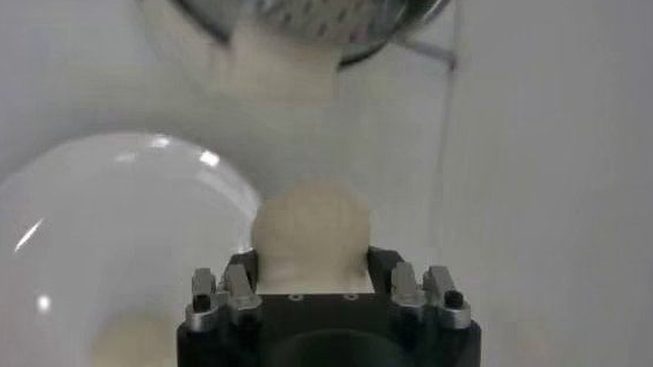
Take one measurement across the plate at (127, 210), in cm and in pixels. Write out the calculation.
Physical size ≈ 18.0 cm
Edges: (36, 160), (126, 312)
Size in the image = sqrt((126 - 36)^2 + (312 - 160)^2) = 177 px
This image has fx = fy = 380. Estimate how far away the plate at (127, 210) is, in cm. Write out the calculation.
Distance = focal length * physical size / size in the image = 380 * 18.0 / 177 = 38.6 cm
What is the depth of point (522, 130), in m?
0.484
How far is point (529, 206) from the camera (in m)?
0.456
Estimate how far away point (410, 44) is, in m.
0.574
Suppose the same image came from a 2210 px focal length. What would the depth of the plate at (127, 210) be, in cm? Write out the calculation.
Distance = focal length * physical size / size in the image = 2210 * 18.0 / 177 = 224.7 cm
